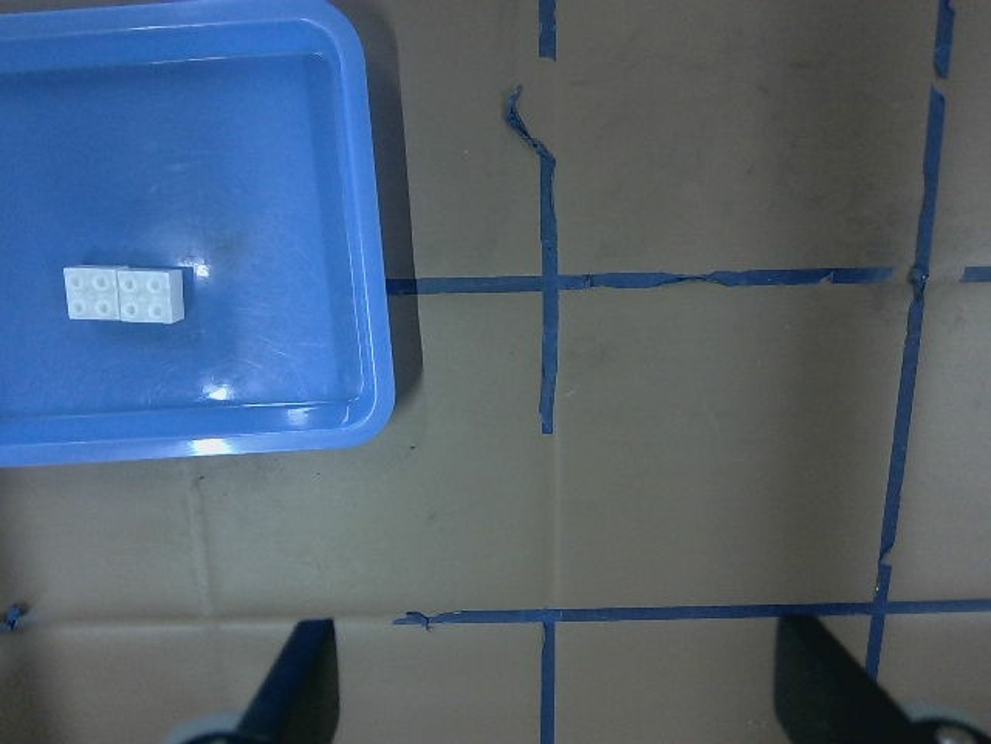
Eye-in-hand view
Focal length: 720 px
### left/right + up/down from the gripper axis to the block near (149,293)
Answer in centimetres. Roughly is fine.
It's 23 centimetres to the left and 7 centimetres up in the gripper's frame.

